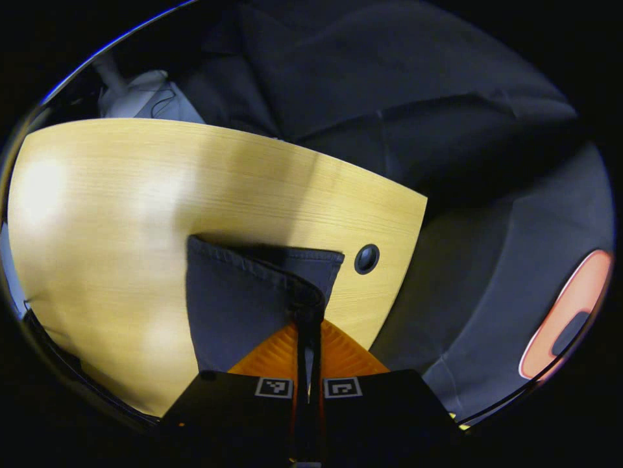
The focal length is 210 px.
<question>the spot at pixel [397, 325] or the spot at pixel [216, 234] nearer to camera
[A] the spot at pixel [397, 325] [B] the spot at pixel [216, 234]</question>
<answer>[B]</answer>
<question>Compute the depth of the spot at pixel [186, 229] in camera coordinates.
[A] 7.8 in [B] 15.9 in</question>
<answer>[A]</answer>
<question>is the spot at pixel [248, 128] closer than 70 in to the camera
[A] Yes [B] No</question>
<answer>[A]</answer>
